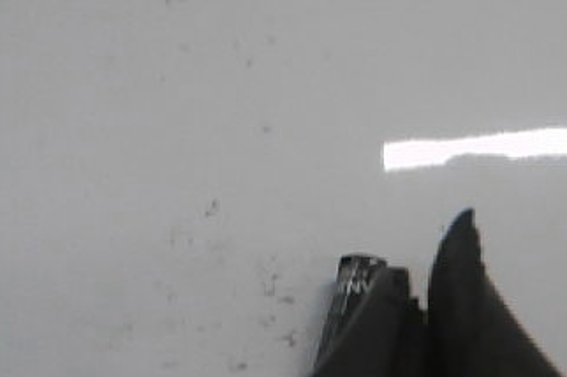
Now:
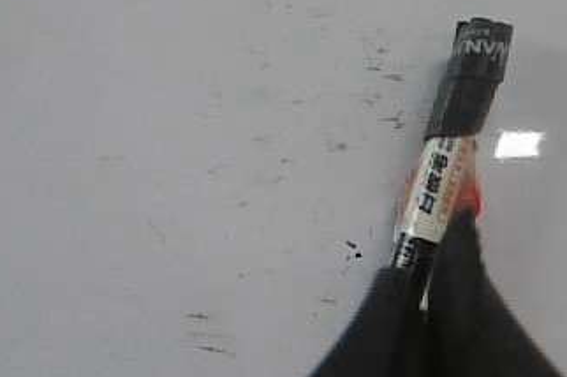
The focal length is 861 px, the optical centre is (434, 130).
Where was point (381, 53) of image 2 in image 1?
[274, 279]
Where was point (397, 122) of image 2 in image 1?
[290, 340]
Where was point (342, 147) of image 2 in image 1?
[242, 365]
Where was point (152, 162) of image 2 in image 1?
out of view
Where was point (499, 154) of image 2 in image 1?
hidden
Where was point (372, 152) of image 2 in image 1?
[269, 368]
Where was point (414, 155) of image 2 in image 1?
[307, 368]
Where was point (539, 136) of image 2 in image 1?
hidden
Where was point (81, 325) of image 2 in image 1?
out of view
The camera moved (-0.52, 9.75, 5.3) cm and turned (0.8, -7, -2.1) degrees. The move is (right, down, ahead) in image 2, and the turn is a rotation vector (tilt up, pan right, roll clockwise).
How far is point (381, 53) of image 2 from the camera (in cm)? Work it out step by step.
In image 1: (274, 279)
Lens distortion: small
Without the rotation = (274, 279) rotated by (-0.8, 7, 2.1) degrees = (375, 285)
Parallax in y = 285 - 53 = 232 px
Pixels from centre = 285 - 130 = 155 px
Depth = (focal length × move down - pixels from centre × move ahead) / parallax = (861 × 9.75 - 155 × 5.3) / 232 = (8394.75 - 821.5) / 232 = 7573.25 / 232 = 32.6 cm
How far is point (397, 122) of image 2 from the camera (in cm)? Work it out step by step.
In image 1: (290, 340)
Lens distortion: small
Without the rotation = (290, 340) rotated by (-0.8, 7, 2.1) degrees = (388, 346)
Parallax in y = 346 - 122 = 224 px
Pixels from centre = 346 - 130 = 216 px
Depth = (focal length × move down - pixels from centre × move ahead) / parallax = (861 × 9.75 - 216 × 5.3) / 224 = (8394.75 - 1144.8) / 224 = 7249.95 / 224 = 32.4 cm
